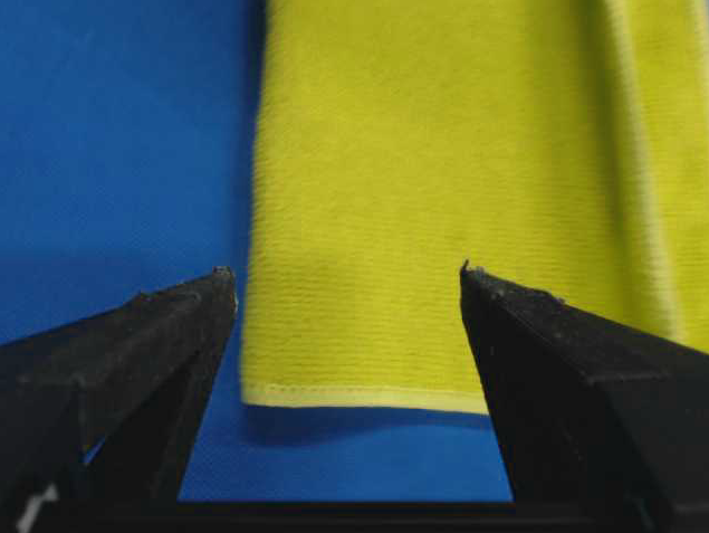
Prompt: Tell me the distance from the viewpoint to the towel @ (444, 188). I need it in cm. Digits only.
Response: 21.5

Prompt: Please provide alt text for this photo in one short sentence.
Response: Two black gripper fingers are positioned in front of a yellow cloth on a blue background.

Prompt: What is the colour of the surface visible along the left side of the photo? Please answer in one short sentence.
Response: The surface is blue.

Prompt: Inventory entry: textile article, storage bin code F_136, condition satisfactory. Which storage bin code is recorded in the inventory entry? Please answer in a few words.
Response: Bin code F_136

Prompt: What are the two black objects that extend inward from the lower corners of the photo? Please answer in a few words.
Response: The fingers of a gripper

